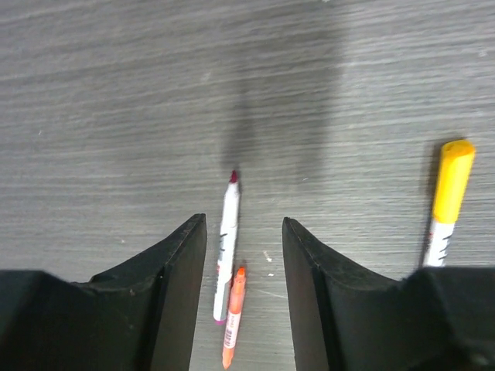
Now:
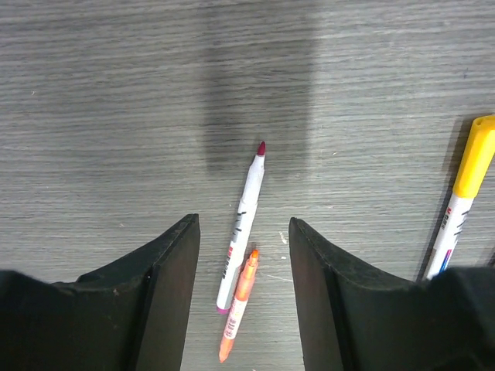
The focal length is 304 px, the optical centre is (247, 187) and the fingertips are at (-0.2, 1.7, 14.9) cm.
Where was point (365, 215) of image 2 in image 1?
[345, 237]
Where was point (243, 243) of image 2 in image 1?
[228, 262]
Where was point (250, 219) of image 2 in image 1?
[232, 239]
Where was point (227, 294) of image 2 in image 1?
[220, 306]
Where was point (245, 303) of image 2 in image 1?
[239, 315]
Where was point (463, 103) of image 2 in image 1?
[430, 129]
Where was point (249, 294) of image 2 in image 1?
[241, 307]
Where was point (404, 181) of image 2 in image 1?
[381, 204]
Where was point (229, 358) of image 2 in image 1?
[233, 365]
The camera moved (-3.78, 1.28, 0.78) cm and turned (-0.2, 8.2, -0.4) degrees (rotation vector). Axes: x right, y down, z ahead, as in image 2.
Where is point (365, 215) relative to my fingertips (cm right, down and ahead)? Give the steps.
Match in image 1: (345, 237)
Lens distortion: small
Without the rotation = (345, 237) rotated by (0.2, -8.2, 0.4) degrees = (298, 235)
Disparity in x = 298 − 365 = -67 px
Pixels from centre = 298 − 247 = 51 px
Depth = (focal length × move right − pixels from centre × move ahead) / disparity = (304 × (-3.78) − 51 × 0.78) / (-67) = (-1149.12 − 39.78) / (-67) = -1188.9 / (-67) = 17.7 cm
Right of the camera = (x − centre x) × depth / focal length = (365 − 247) × 17.7 / 304 = 6.9 cm
Down from the camera = (y − centre y) × depth / focal length = (215 − 187) × 17.7 / 304 = 1.6 cm
Offset = (right, down, depth) − fingertips = (6.9, 1.6, 17.7) − (-0.2, 1.7, 14.9) = (7.1, -0.1, 2.8) cm
Between the fingers? no
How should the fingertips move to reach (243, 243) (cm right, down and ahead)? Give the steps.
Match in image 1: (228, 262)
Lens distortion: small
Without the rotation = (228, 262) rotated by (0.2, -8.2, 0.4) degrees = (183, 262)
Disparity in x = 183 − 243 = -60 px
Pixels from centre = 183 − 247 = -64 px
Depth = (focal length × move right − pixels from centre × move ahead) / disparity = (304 × (-3.78) − (-64) × 0.78) / (-60) = (-1149.12 − (-49.92)) / (-60) = -1099.2 / (-60) = 18.3 cm
Right of the camera = (x − centre x) × depth / focal length = (243 − 247) × 18.3 / 304 = -0.2 cm
Down from the camera = (y − centre y) × depth / focal length = (243 − 187) × 18.3 / 304 = 3.4 cm
Offset = (right, down, depth) − fingertips = (-0.2, 3.4, 18.3) − (-0.2, 1.7, 14.9) = (0.0, 1.7, 3.4) cm
Between the fingers? no
